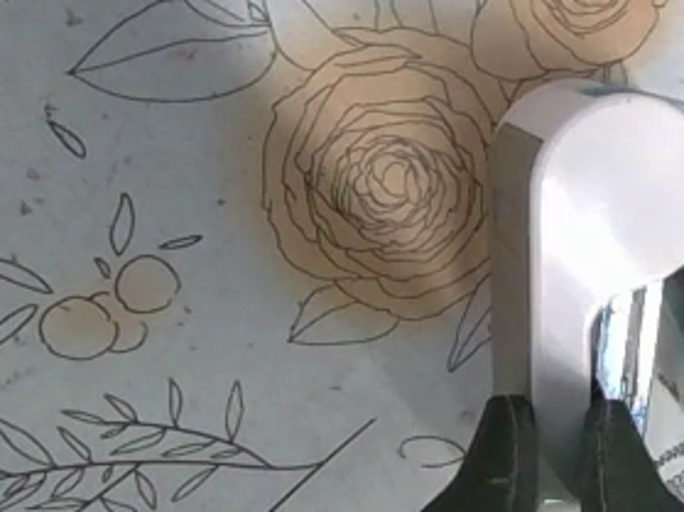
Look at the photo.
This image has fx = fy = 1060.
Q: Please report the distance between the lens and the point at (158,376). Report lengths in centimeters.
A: 15.7cm from the camera.
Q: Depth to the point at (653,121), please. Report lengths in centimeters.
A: Depth: 12.9cm.
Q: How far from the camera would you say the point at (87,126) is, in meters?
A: Depth: 0.149m.
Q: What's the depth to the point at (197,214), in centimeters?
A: 15.3cm, roughly.
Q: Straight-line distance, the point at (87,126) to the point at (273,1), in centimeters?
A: Close to 2.9cm.
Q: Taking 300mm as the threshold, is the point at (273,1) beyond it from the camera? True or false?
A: false
